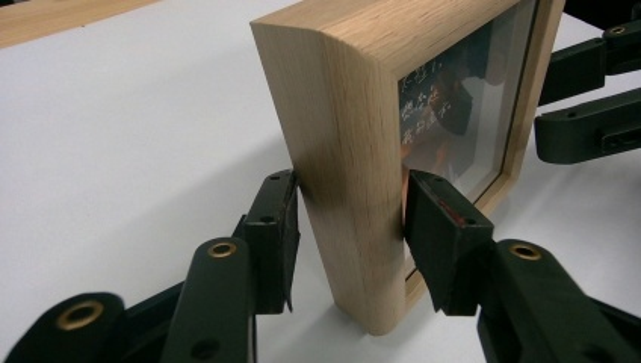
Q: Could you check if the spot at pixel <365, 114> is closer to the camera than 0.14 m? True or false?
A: true
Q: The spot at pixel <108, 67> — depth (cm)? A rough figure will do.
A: 22 cm
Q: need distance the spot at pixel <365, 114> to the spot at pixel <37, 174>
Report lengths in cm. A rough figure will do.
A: 19 cm
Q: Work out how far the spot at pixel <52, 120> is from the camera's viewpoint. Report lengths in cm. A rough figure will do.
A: 19 cm
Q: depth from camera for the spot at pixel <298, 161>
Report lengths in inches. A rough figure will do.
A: 4 in
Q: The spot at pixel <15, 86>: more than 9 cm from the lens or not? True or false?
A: true
